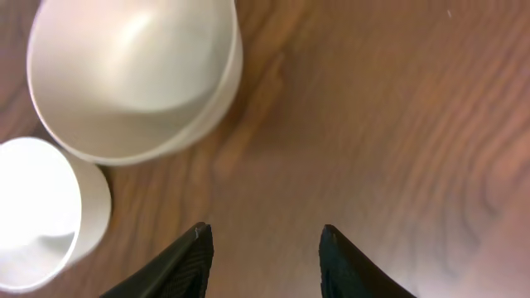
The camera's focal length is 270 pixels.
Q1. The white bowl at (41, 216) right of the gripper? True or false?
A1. False

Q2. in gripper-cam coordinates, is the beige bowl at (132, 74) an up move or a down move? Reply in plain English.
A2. Head up to aim at the beige bowl at (132, 74).

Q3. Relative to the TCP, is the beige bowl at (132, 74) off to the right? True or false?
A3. False

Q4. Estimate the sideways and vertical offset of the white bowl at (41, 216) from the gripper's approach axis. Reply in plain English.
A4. The in-plane displacement from the gripper axis to the white bowl at (41, 216) amounts to 0.218 m to the left and 0.099 m down.

